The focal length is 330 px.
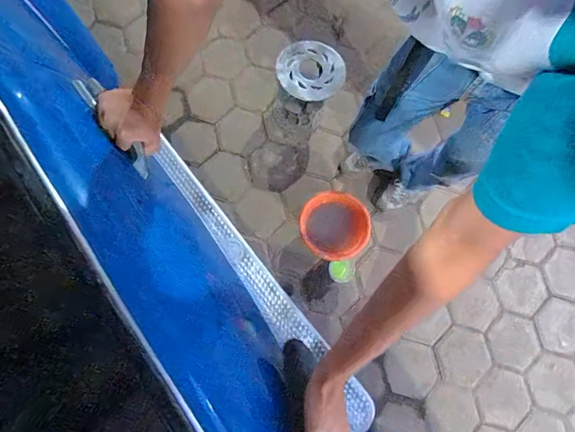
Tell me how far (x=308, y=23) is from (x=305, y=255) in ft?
3.161

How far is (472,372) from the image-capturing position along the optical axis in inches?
47.75

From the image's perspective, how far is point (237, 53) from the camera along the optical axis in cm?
137.4

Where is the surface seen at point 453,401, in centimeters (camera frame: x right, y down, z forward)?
(59.2, 66.2, 118.2)

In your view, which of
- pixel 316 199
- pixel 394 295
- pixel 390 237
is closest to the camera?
pixel 394 295

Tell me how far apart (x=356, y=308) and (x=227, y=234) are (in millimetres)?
548

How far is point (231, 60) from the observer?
4.509 ft

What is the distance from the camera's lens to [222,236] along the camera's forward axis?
3.423ft

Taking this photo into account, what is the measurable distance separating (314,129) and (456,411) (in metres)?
1.164

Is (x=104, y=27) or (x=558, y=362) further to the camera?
(x=104, y=27)

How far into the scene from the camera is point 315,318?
1.219m

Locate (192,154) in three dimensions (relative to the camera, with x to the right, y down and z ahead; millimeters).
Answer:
(-360, -231, 1255)

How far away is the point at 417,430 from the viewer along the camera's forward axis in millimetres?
1131

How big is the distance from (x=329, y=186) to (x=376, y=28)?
701mm

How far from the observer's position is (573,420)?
3.803 ft

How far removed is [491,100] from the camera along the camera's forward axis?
1.801ft

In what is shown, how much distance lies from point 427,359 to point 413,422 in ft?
0.702

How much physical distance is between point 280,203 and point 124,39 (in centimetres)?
95.2

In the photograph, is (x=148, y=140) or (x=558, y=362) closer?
(x=148, y=140)

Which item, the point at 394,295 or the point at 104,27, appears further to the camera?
the point at 104,27

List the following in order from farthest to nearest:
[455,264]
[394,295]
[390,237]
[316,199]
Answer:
[390,237], [316,199], [394,295], [455,264]

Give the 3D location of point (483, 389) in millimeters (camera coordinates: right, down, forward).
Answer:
(709, 627, 1201)

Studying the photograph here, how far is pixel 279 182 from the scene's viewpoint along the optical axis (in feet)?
4.341
